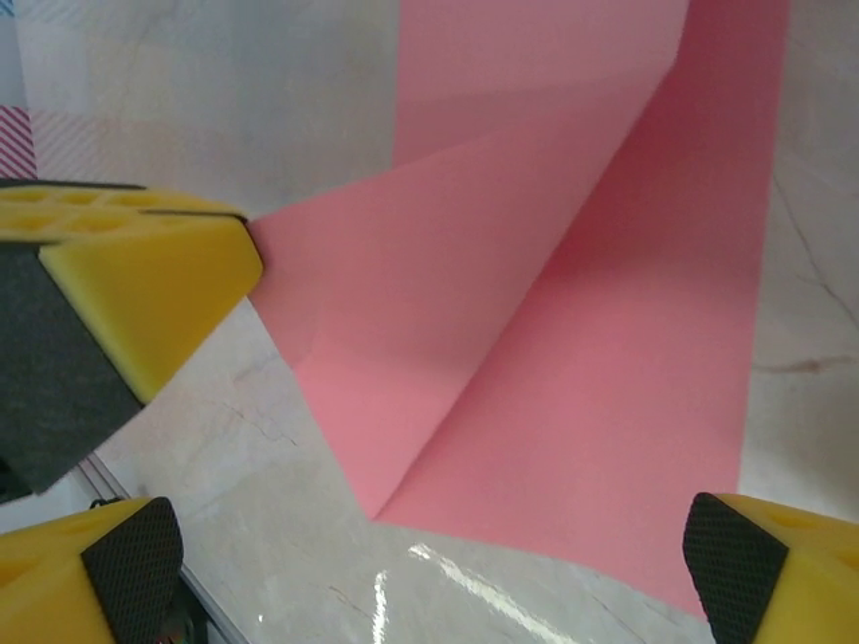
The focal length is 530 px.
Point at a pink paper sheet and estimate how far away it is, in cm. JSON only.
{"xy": [553, 415], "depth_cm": 13.9}
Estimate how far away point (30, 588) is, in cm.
6.2
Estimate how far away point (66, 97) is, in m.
0.421
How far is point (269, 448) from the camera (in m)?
0.258
